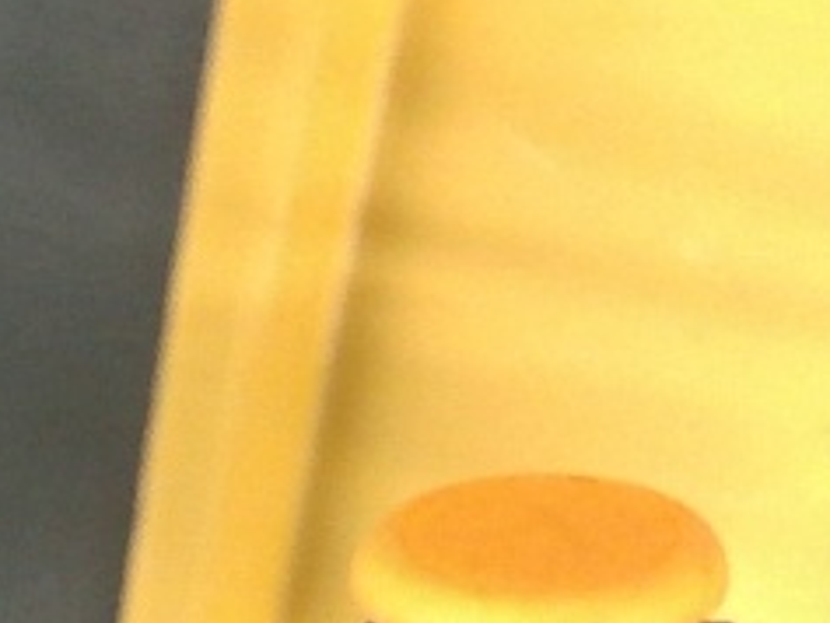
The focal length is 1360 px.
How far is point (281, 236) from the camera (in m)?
0.240
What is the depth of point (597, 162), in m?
0.258
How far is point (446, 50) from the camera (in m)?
0.252
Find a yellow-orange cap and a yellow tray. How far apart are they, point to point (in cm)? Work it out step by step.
Yellow-orange cap: at (534, 586), depth ~ 13.8 cm
Yellow tray: at (733, 134), depth ~ 25.5 cm
Gap across the image ~ 6.3 cm
Depth gap = 25.5 - 13.8 = 11.7 cm
Distance = sqrt(gap across the image**2 + depth gap**2) = sqrt(6.3**2 + 11.7**2) = 13.3 cm
